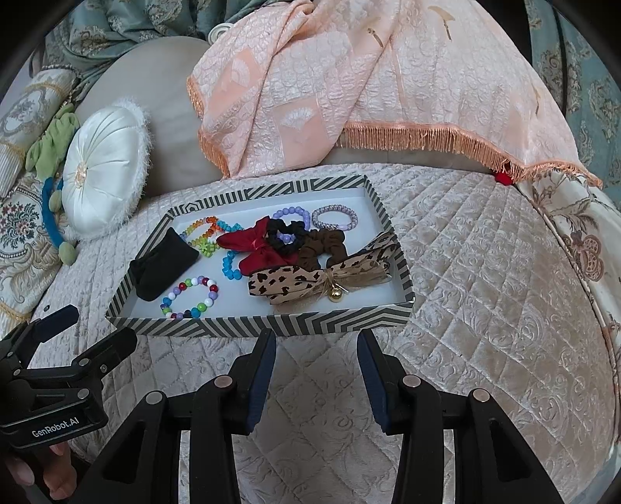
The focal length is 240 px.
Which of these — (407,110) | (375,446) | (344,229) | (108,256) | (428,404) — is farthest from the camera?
(108,256)

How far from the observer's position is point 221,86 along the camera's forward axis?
342 millimetres

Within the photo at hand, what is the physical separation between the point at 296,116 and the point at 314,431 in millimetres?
474

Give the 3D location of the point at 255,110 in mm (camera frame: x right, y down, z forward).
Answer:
(-114, -334, 390)

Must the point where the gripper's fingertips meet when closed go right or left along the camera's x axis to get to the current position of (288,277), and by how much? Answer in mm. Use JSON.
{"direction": "left", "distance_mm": 22}

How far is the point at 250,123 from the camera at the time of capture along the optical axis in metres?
0.394

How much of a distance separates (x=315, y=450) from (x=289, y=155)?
0.466 m

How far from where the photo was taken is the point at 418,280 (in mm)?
228

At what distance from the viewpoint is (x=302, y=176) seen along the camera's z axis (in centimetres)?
42.3

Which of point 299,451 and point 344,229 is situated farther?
point 344,229

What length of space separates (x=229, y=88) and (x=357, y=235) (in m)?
0.396

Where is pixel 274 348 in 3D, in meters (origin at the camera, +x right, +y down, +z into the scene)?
(-0.019, 0.036, 0.113)

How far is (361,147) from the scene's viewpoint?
40.2 cm

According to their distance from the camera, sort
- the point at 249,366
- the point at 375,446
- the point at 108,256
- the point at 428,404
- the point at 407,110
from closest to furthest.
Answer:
the point at 428,404 < the point at 249,366 < the point at 375,446 < the point at 407,110 < the point at 108,256

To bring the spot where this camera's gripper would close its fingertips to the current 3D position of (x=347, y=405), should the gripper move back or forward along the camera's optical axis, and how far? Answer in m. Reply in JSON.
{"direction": "forward", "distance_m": 0.026}

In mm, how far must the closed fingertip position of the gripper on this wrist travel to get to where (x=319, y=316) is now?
46

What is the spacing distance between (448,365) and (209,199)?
1.248 feet

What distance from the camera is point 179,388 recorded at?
0.175 m

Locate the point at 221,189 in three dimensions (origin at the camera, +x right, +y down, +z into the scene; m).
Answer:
(-0.188, -0.178, 0.444)

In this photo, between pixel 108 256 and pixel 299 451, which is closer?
pixel 299 451

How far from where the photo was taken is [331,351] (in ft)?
0.619

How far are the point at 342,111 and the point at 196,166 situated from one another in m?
0.377

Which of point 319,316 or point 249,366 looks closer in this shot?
point 249,366

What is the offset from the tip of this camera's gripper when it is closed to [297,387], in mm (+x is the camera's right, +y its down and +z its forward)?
(-13, 50, 41)

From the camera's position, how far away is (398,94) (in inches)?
12.48

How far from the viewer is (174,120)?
0.419m

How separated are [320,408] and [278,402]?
0.108ft
